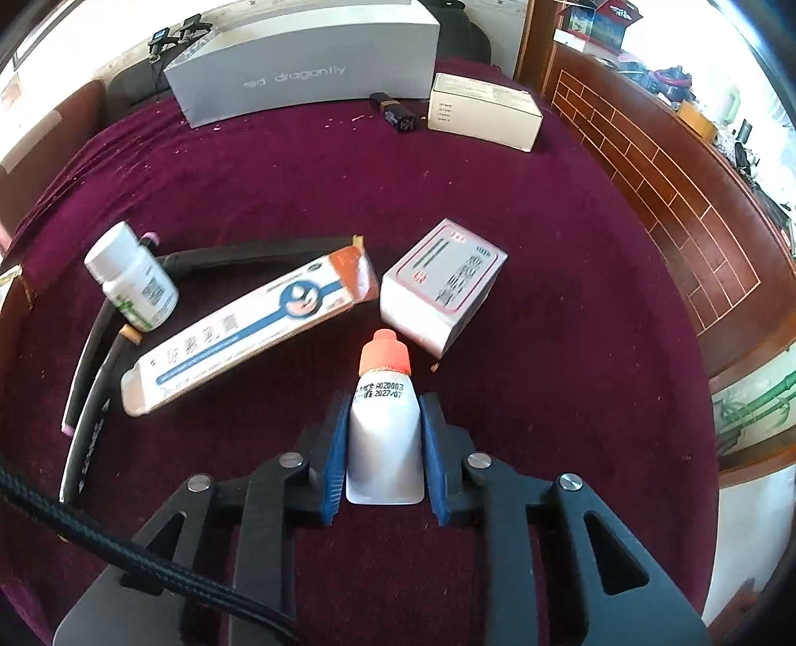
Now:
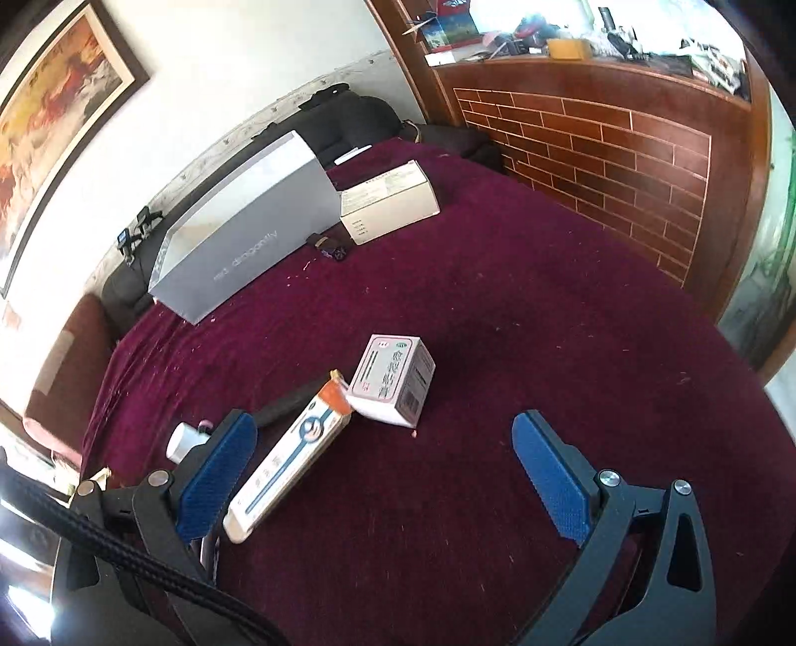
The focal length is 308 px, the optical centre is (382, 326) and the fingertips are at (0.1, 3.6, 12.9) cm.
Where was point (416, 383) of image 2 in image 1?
[473, 309]
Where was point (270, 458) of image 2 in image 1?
[221, 315]
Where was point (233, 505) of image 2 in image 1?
[143, 362]
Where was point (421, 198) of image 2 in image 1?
[522, 127]
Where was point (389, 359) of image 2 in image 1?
[463, 259]
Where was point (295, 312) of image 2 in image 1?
[323, 158]
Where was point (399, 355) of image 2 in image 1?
[478, 262]
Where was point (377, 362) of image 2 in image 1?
[444, 254]
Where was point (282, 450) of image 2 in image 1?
[244, 311]
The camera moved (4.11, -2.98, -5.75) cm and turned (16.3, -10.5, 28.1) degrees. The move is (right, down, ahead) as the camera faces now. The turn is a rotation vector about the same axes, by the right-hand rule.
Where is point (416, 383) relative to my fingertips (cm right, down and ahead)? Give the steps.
Match in image 1: (473, 309)
Lens distortion: small
With the camera's turn undone = (473, 309) rotated by (-16.3, 10.5, -28.1) degrees = (538, 337)
Parallax in x = 538 - 416 = 122 px
Pixels from centre = 538 - 382 = 156 px
Depth = (focal length * move right - pixels from centre * move ahead) / parallax = (308 * 4.11 - 156 * (-5.75)) / 122 = (1265.88 - (-897)) / 122 = 2162.88 / 122 = 17.7 cm
Right of the camera = (x - centre x) * depth / focal length = (416 - 382) * 17.7 / 308 = 2.0 cm
Down from the camera = (y - centre y) * depth / focal length = (383 - 326) * 17.7 / 308 = 3.3 cm
Offset = (right, down, depth) - fingertips = (2.0, 3.3, 17.7) - (0.1, 3.6, 12.9) = (1.9, -0.3, 4.8) cm
Is that point where the fingertips would close? no
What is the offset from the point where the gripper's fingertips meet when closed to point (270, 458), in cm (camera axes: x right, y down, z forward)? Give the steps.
Match in image 1: (221, 315)
Lens distortion: too large to triangulate
Depth ~ 18.5 cm
Right of the camera ~ -7.6 cm
Down from the camera ~ 9.0 cm
Offset = (right, down, depth) - fingertips = (-7.6, 9.0, 18.5) - (0.1, 3.6, 12.9) = (-7.7, 5.4, 5.6) cm
Is that point where the fingertips would close? no
